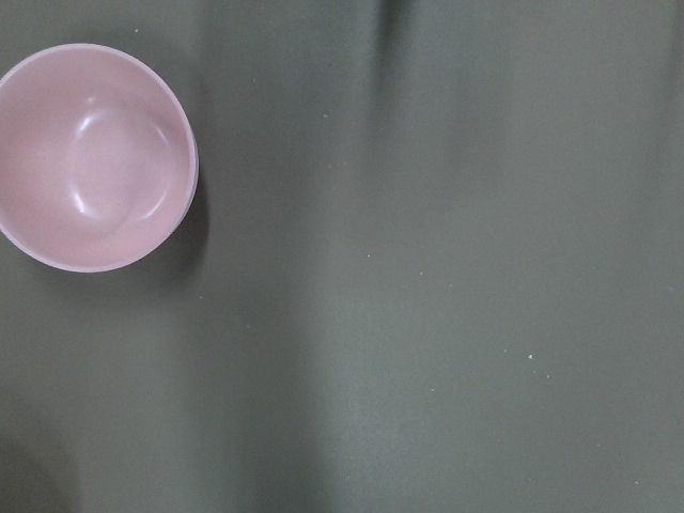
1. What is the direct line distance between the surface at (442, 211) and the surface at (31, 254)?
A: 13.5 cm
B: 3.3 cm
C: 27.2 cm
D: 6.7 cm
C
2. how far away is the surface at (31, 254) from the camera in this shot
A: 146.3 cm
B: 31.2 cm
C: 67.5 cm
B
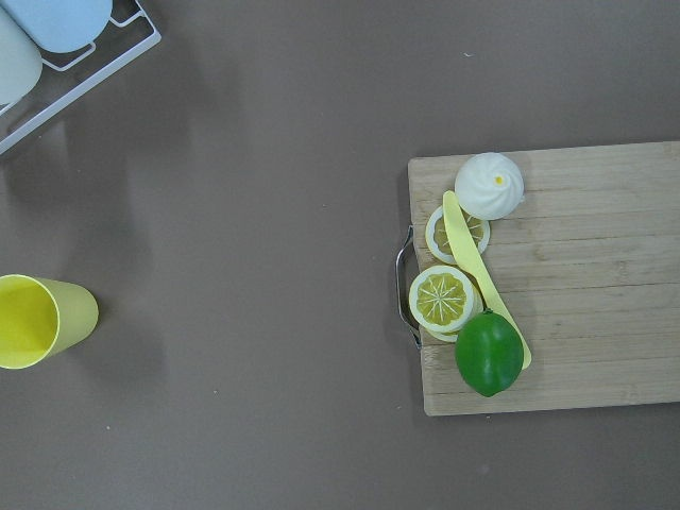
3. What is the direct line distance between the surface at (461, 400) and the surface at (465, 357)?
A: 1.3 cm
B: 2.8 cm
C: 5.7 cm
C
4. how far away is the surface at (461, 475) from the camera in this shot
A: 46.5 cm
B: 29.3 cm
C: 18.5 cm
D: 73.6 cm
A
